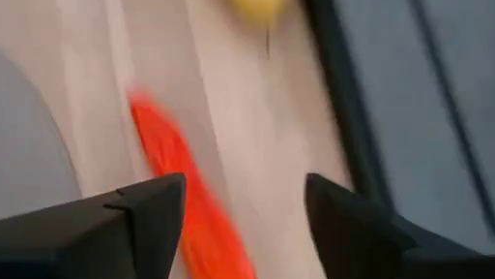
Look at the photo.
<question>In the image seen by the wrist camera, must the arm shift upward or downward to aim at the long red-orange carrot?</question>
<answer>down</answer>
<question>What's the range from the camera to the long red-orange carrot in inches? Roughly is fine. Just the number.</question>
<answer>7</answer>
